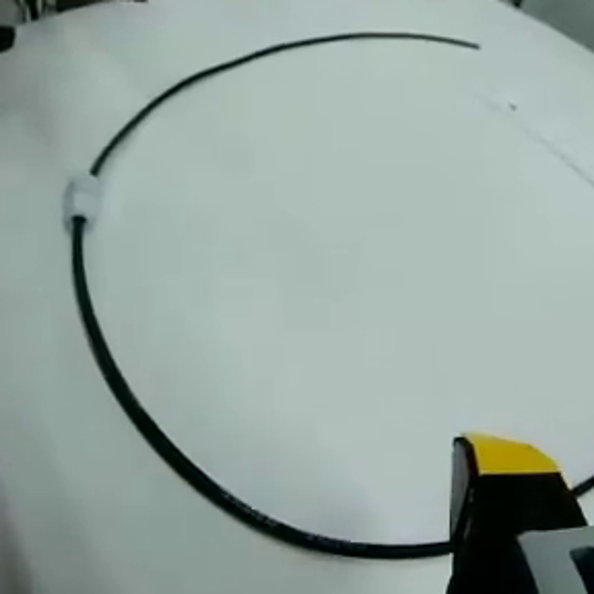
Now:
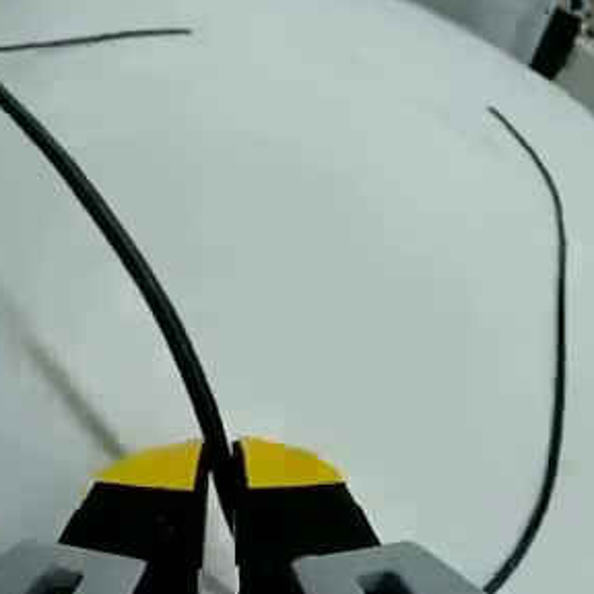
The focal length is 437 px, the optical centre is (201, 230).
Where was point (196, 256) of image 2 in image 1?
[327, 425]
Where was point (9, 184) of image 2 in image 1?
[102, 289]
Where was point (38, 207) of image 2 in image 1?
[135, 330]
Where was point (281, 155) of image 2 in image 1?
[442, 264]
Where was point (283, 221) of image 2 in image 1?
[438, 371]
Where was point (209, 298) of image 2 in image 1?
[334, 486]
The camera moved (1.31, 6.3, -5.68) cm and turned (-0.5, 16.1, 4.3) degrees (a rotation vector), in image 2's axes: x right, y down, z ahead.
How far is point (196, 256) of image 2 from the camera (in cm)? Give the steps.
Match in image 1: (327, 425)
Lens distortion: too large to triangulate
Depth ≈ 22.9 cm
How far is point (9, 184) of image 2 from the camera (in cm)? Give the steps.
Match in image 1: (102, 289)
Lens distortion: too large to triangulate
Depth ≈ 25.2 cm
